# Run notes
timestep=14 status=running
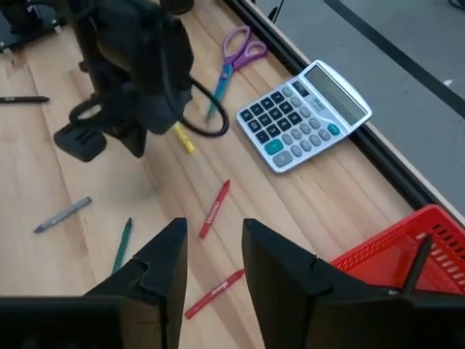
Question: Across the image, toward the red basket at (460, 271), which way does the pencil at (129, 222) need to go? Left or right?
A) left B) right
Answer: B)

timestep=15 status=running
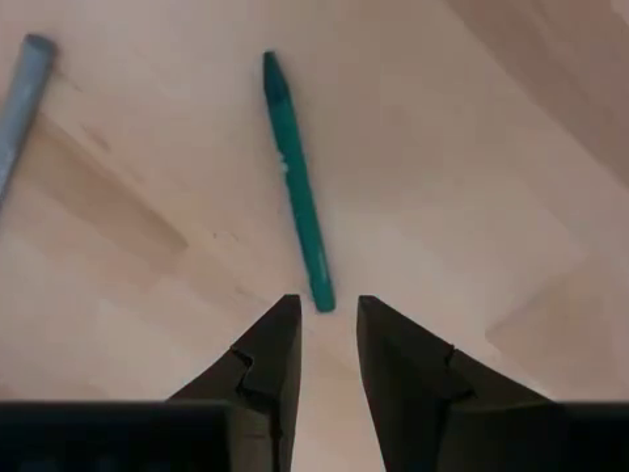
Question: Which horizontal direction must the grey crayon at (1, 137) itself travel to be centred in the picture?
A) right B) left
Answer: A)

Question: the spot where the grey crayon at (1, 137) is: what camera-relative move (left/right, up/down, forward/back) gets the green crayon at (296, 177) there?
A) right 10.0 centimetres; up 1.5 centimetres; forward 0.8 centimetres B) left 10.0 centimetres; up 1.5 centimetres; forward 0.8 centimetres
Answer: B)

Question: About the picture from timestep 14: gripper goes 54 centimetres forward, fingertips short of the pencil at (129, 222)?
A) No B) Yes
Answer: A)

